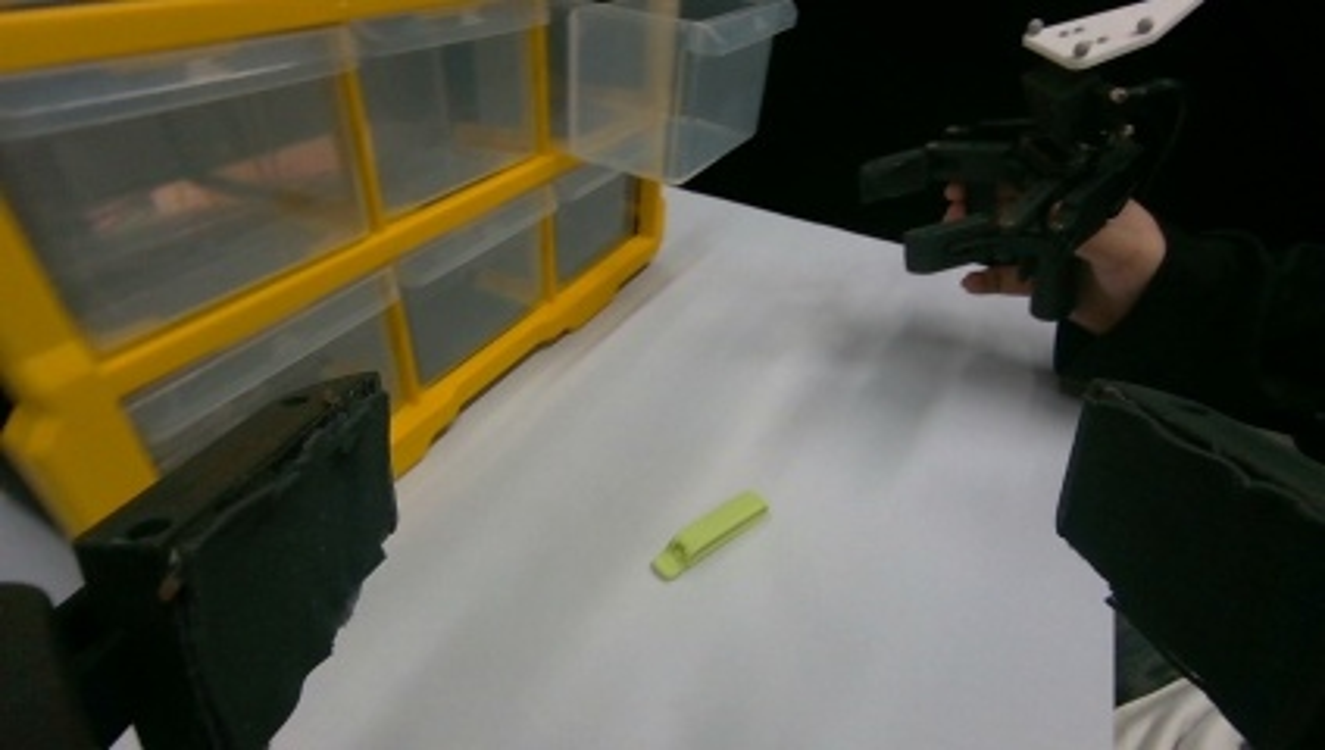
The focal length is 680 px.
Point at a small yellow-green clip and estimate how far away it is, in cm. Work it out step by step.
Pixel: (732, 517)
Edges: (654, 569), (761, 498)
Apparent span = √((761 − 654)² + (569 − 498)²) = 128 px
True span ≈ 6.3 cm
Distance from the camera = focal length × true span ÷ apparent span = 680 × 6.3 ÷ 128 = 33.5 cm
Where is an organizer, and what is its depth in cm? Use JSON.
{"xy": [304, 201], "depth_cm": 25.8}
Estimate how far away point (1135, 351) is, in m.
0.386
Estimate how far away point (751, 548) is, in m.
0.319
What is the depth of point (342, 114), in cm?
26.0
